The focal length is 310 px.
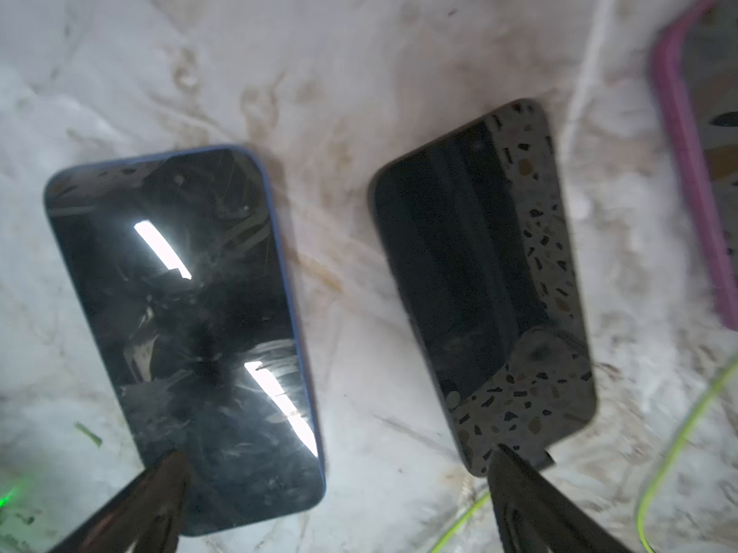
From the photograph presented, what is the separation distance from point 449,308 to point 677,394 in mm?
150

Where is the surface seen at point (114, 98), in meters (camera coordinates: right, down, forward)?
(-0.083, -0.054, 0.095)

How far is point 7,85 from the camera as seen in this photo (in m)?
0.09

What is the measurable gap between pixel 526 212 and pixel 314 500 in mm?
146

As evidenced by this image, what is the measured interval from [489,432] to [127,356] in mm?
157

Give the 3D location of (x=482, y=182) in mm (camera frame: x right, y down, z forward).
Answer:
(41, -32, 121)

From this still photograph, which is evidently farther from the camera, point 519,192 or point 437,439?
point 437,439

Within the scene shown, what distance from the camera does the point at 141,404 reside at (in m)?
0.11

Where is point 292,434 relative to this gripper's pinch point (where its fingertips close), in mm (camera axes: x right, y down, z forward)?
(-23, 8, 33)

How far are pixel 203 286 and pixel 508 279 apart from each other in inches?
4.66

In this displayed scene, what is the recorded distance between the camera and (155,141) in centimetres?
10.0

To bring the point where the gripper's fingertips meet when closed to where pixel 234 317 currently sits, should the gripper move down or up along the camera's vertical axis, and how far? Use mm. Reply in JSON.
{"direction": "up", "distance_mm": 40}

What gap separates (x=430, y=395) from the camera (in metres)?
0.15

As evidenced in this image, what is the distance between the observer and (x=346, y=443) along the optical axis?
141 mm

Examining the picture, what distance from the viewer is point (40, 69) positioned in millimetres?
89

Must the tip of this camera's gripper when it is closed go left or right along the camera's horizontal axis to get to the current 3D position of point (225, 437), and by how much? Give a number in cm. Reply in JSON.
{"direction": "left", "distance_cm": 4.9}

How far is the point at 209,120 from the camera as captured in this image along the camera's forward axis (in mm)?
103

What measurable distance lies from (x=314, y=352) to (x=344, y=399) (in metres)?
0.03

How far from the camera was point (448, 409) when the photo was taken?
14.3 centimetres

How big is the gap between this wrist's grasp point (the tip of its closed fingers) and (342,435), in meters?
0.05

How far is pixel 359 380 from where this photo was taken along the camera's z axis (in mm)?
136

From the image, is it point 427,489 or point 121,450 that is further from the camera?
point 427,489

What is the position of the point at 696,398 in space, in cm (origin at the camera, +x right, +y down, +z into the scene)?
(17.8, 6.3, 18.7)

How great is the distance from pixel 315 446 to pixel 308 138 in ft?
0.38

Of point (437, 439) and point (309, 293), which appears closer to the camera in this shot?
point (309, 293)
